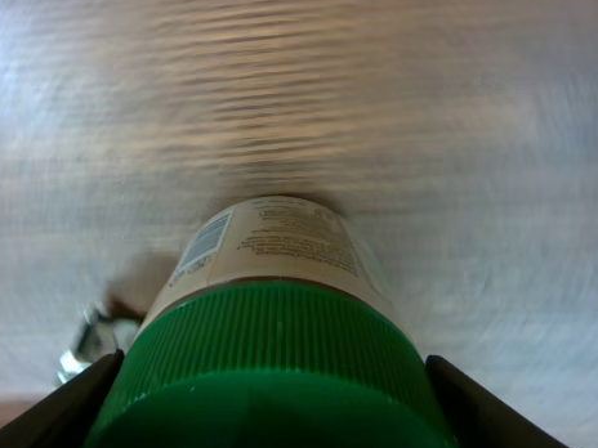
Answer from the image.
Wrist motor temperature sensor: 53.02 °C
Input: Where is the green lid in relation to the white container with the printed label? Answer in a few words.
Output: On top of the container
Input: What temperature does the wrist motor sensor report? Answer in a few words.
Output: 53.02 °C
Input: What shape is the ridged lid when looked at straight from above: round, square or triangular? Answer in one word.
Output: Round
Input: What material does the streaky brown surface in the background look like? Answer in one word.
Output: Wood
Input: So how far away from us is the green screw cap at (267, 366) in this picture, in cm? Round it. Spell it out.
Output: six centimetres
